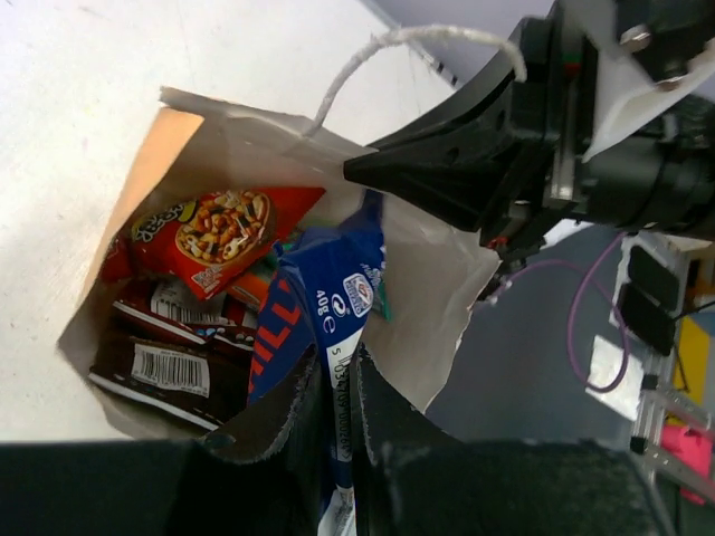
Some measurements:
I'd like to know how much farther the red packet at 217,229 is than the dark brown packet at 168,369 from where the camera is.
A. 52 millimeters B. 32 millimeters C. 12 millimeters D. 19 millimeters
A
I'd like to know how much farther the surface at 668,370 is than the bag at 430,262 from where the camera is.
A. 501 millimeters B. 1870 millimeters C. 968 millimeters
A
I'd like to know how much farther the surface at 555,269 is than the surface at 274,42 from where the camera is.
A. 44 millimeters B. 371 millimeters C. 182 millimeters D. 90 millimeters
C
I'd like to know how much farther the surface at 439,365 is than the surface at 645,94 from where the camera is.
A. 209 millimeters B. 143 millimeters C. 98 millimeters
B
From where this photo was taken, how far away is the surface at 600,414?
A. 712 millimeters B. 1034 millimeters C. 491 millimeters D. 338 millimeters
A
